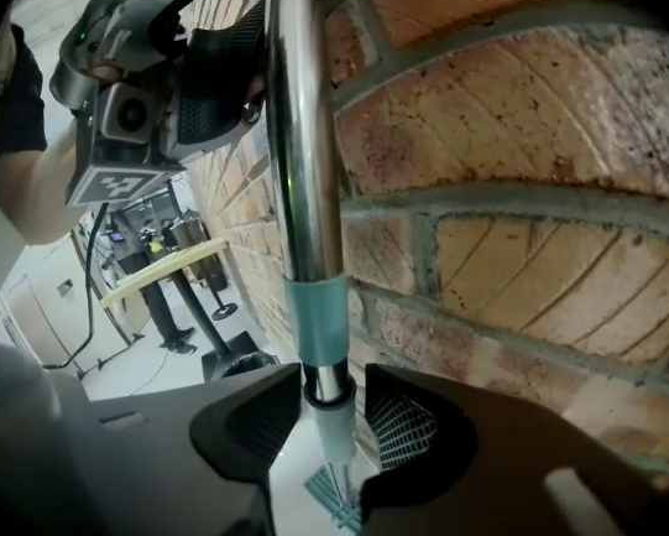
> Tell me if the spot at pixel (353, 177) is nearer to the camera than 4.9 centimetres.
no
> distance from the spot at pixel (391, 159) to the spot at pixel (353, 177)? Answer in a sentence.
The spot at pixel (391, 159) and the spot at pixel (353, 177) sit about 2.7 centimetres from each other.
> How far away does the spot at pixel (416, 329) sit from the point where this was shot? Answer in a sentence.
The scene depth at the spot at pixel (416, 329) is 11.0 centimetres.
